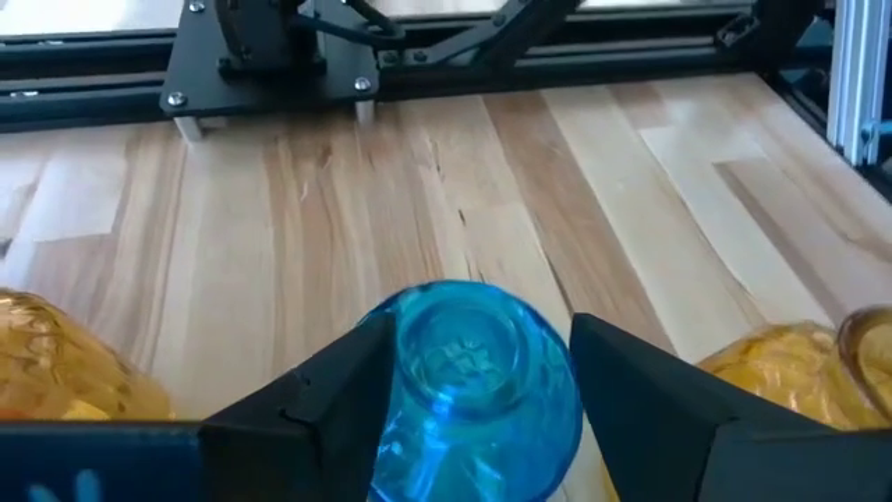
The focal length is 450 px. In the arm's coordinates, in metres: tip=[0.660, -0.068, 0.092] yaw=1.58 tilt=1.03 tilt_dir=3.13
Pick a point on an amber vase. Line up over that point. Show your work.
Amber vase: pixel (70, 381)
Where the gripper would land: (490, 333)
Offset right in the image ~ -0.114 m
Offset up in the image ~ -0.004 m
Image right, in the arm's axes = (cos(yaw), sin(yaw)) = (cos(1.58), sin(1.58)) = (-0.009, 1.000)
Image up, in the arm's axes = (-sin(yaw), cos(yaw)) = (-1.000, -0.009)
Move = offset right * image right + offset up * image up = -0.114 * (-0.009, 1.000) + (-0.004) * (-1.000, -0.009) = (0.005, -0.114) m
Goal = tip + move = (0.660, -0.068) + (0.005, -0.114) = (0.665, -0.182) m
Distance to move = sqrt(0.005**2 + (-0.114)**2) = 0.114 m
Lined up to begin with (within 0.02 m)? 0.114 >= 0.02, so no
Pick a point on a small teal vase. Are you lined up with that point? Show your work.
Small teal vase: pixel (481, 437)
Where the gripper would land: (490, 333)
Offset right in the image ~ -0.003 m
Offset up in the image ~ -0.025 m
Image right, in the arm's axes = (cos(yaw), sin(yaw)) = (cos(1.58), sin(1.58)) = (-0.009, 1.000)
Image up, in the arm's axes = (-sin(yaw), cos(yaw)) = (-1.000, -0.009)
Move = offset right * image right + offset up * image up = -0.003 * (-0.009, 1.000) + (-0.025) * (-1.000, -0.009) = (0.025, -0.003) m
Goal = tip + move = (0.660, -0.068) + (0.025, -0.003) = (0.685, -0.071) m
Distance to move = sqrt(0.025**2 + (-0.003)**2) = 0.025 m
Lined up (within 0.02 m)? 0.025 >= 0.02, so no
